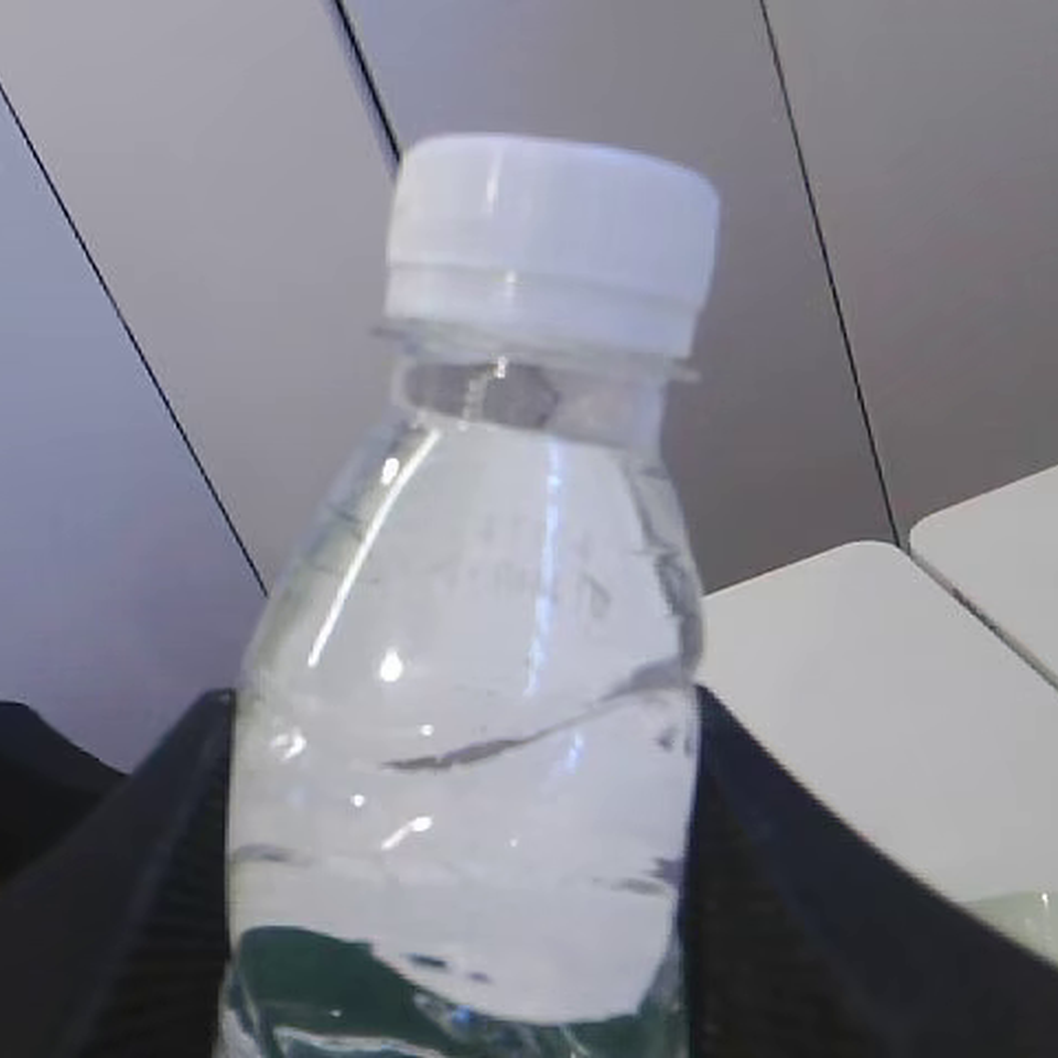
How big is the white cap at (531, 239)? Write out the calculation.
Actual span ~ 3.2 cm
Edge pixels: (390, 222), (714, 262)
Span in the image = sqrt((714 - 390)**2 + (262 - 222)**2) = 326 px
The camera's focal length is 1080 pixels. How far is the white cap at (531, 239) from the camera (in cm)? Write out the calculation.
Distance from the camera = focal length * actual span / span in the image = 1080 * 3.2 / 326 = 10.6 cm
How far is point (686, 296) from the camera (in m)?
0.10
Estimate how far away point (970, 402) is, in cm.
136.3
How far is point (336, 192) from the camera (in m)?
1.21
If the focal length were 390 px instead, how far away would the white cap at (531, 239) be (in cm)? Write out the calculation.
Distance from the camera = focal length * actual span / span in the image = 390 * 3.2 / 326 = 3.8 cm
